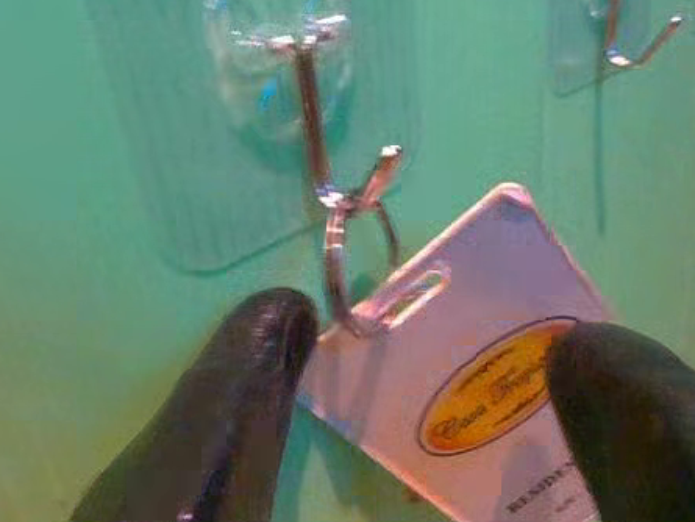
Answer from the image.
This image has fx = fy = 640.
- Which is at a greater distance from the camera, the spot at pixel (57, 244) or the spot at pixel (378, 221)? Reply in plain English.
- My answer is the spot at pixel (378, 221).
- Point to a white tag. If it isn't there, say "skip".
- (478, 391)
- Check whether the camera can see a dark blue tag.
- no
